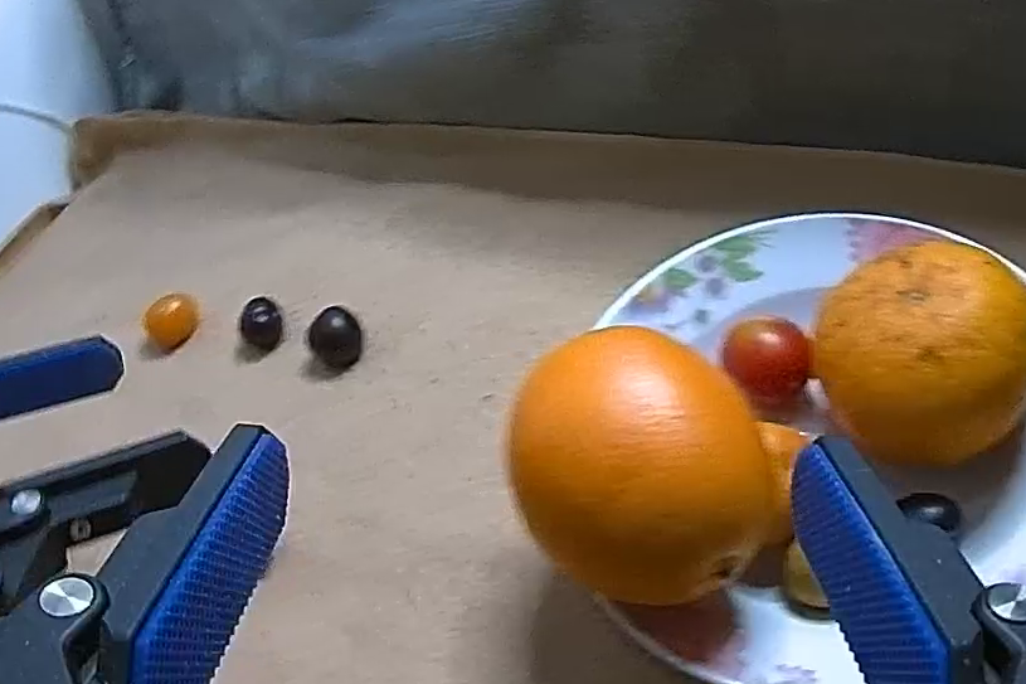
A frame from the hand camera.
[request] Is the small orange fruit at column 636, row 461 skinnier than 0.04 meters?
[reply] No
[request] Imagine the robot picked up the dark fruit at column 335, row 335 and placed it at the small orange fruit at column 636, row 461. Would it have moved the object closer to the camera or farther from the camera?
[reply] Closer
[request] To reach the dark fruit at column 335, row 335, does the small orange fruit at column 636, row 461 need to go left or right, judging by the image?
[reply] Left
